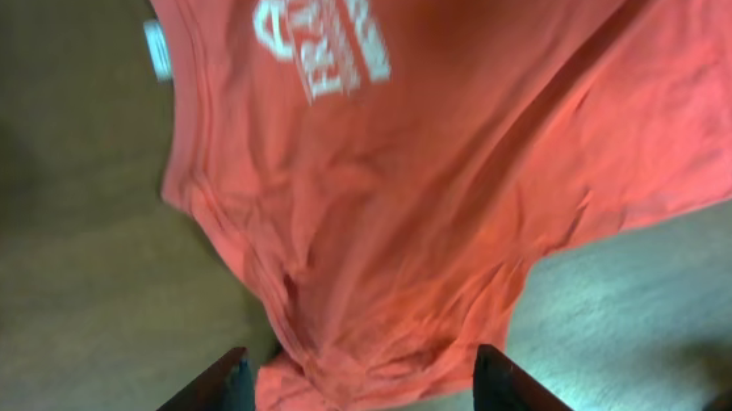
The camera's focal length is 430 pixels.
Along the gripper's pointing direction, would the white tag lie beyond a 50 cm advance? Answer in JSON.

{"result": false}

Moving forward 10 cm along where it's aimed, does the hand stay short of the orange-red T-shirt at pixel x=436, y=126? Answer in JSON.

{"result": true}

Which direction along the image's vertical axis must the gripper shift to point at the white tag? Answer in JSON.

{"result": "up"}

what's the side-to-side gap from the fingers to the orange-red T-shirt
In cm, please. Answer in JSON. Positive means left.

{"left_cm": -5.4}

With respect to the gripper, is the white tag located on the left or on the right? Answer in JSON.

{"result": "left"}

